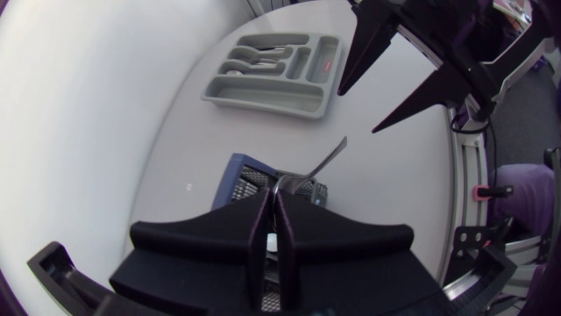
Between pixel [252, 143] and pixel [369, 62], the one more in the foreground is pixel [369, 62].
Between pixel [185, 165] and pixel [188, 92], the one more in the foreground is pixel [185, 165].
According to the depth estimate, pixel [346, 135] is 40.0 cm from the camera.
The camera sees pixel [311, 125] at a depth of 44.3 cm.
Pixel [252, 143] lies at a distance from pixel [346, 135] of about 22.1 cm.
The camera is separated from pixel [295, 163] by 41.8 cm.
